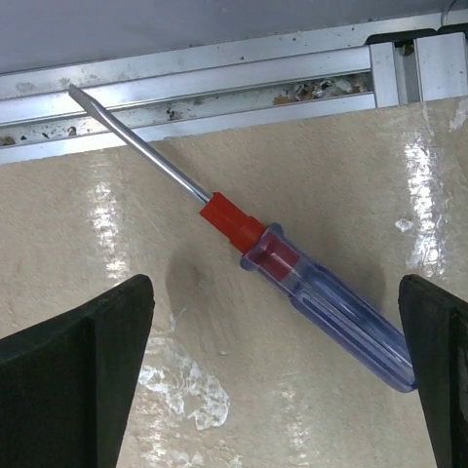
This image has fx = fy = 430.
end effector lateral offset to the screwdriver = right by 18 mm
